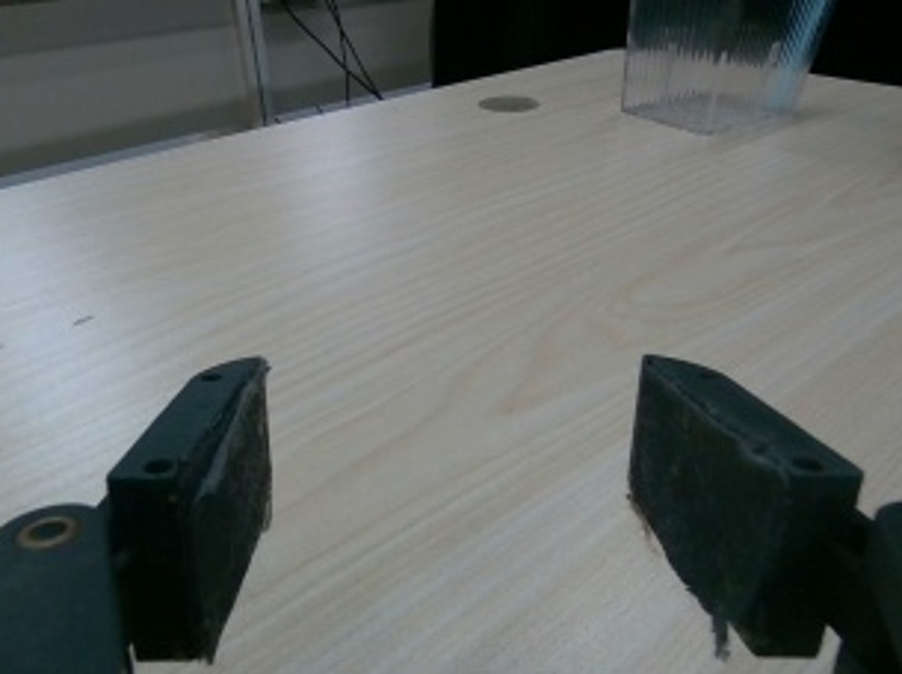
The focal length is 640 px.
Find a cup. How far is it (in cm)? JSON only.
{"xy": [723, 51], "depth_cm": 39.5}
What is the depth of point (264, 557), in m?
0.17
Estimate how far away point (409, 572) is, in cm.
16.0
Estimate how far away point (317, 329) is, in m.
0.25
